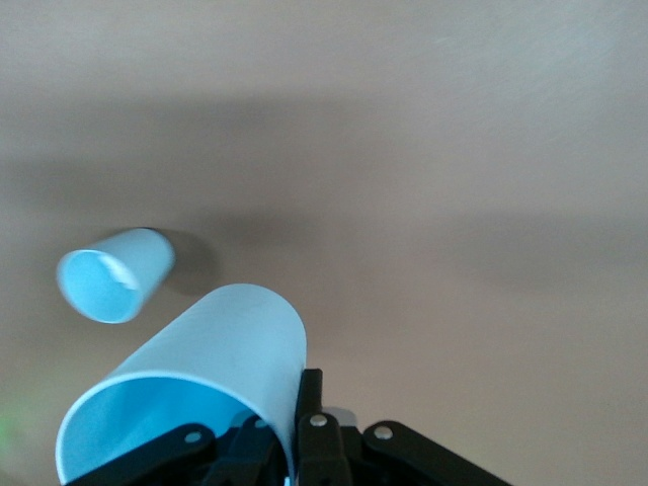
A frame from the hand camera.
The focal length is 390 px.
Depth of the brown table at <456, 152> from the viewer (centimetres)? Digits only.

34.0

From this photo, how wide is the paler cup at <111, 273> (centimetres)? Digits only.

7.5

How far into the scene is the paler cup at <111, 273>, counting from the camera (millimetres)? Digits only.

395

